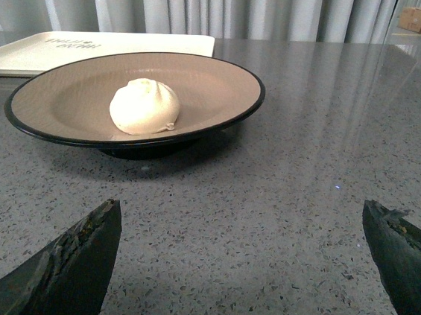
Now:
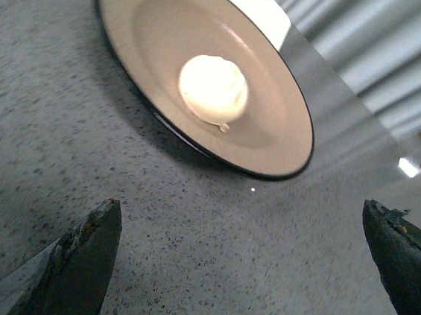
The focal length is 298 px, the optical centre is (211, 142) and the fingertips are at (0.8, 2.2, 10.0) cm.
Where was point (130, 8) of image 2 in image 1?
[45, 104]
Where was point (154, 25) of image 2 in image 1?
[79, 105]
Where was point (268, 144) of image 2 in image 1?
[219, 111]
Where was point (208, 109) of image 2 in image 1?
[145, 122]
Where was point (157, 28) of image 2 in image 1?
[83, 105]
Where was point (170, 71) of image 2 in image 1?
[107, 123]
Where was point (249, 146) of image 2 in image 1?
[203, 120]
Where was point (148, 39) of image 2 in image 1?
[77, 115]
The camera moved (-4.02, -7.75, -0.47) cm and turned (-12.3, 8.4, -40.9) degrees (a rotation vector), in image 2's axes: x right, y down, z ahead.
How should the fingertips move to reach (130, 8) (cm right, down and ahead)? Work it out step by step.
In image 1: (45, 104)
Lens distortion: small
With the camera's turn undone = (45, 104) rotated by (12.3, -8.4, 40.9) degrees = (71, -104)
Disparity in y = -104 − 8 = -112 px
Pixels from centre = -104 − 142 = -246 px
Depth = (focal length × move down − pixels from centre × move ahead) / disparity = (298 × (-7.75) − (-246) × (-0.47)) / (-112) = (-2309.5 − 115.62) / (-112) = -2425.12 / (-112) = 21.7 cm
Right of the camera = (x − centre x) × depth / focal length = (130 − 211) × 21.7 / 298 = -5.9 cm
Down from the camera = (y − centre y) × depth / focal length = (8 − 142) × 21.7 / 298 = -9.8 cm
Offset = (right, down, depth) − fingertips = (-5.9, -9.8, 21.7) − (0.8, 2.2, 10.0) = (-6.7, -12.0, 11.7) cm
Is that point where the fingertips would close? no
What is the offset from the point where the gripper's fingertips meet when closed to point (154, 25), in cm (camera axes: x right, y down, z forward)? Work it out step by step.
In image 1: (79, 105)
Lens distortion: small
With the camera's turn undone = (79, 105) rotated by (12.3, -8.4, 40.9) degrees = (104, -72)
Disparity in y = -72 − 25 = -97 px
Pixels from centre = -72 − 142 = -214 px
Depth = (focal length × move down − pixels from centre × move ahead) / disparity = (298 × (-7.75) − (-214) × (-0.47)) / (-97) = (-2309.5 − 100.58) / (-97) = -2410.08 / (-97) = 24.8 cm
Right of the camera = (x − centre x) × depth / focal length = (154 − 211) × 24.8 / 298 = -4.7 cm
Down from the camera = (y − centre y) × depth / focal length = (25 − 142) × 24.8 / 298 = -9.7 cm
Offset = (right, down, depth) − fingertips = (-4.7, -9.7, 24.8) − (0.8, 2.2, 10.0) = (-5.5, -11.9, 14.8) cm
Is that point where the fingertips would close? no
